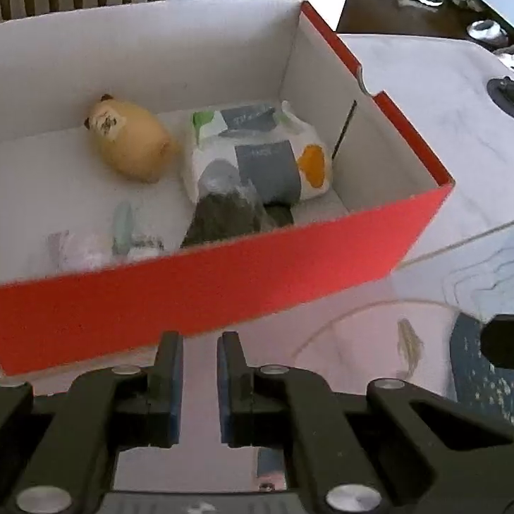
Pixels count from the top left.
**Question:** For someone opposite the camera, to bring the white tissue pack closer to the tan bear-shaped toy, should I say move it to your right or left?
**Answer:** right

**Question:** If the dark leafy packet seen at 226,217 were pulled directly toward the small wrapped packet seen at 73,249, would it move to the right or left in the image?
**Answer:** left

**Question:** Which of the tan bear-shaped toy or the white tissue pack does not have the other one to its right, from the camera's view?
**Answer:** the white tissue pack

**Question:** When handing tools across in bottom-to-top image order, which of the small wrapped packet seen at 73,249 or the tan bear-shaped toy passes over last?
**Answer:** the tan bear-shaped toy

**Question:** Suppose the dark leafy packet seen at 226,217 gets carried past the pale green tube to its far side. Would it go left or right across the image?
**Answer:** left

